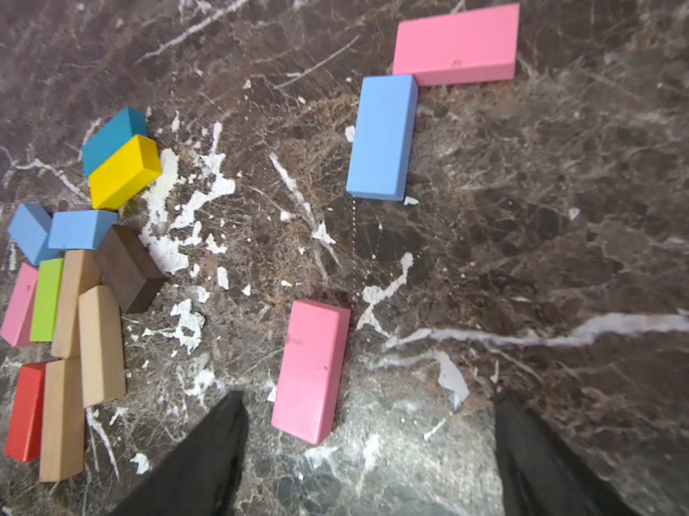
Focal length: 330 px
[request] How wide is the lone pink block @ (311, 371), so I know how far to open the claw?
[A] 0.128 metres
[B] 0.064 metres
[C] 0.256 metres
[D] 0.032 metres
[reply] D
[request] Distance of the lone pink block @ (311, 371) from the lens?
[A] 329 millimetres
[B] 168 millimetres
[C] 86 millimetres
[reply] B
